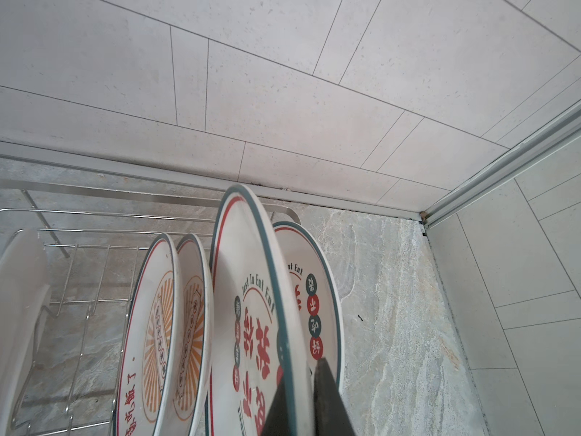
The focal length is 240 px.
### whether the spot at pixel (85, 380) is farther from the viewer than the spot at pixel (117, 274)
nope

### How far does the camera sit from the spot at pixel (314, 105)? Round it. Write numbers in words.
fourteen inches

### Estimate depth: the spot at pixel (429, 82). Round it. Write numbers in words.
thirteen inches

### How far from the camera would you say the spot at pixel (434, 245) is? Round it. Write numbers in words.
twenty-three inches

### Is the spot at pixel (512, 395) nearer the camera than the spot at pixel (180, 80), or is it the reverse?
the spot at pixel (180, 80)

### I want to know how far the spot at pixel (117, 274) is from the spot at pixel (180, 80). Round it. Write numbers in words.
nine inches

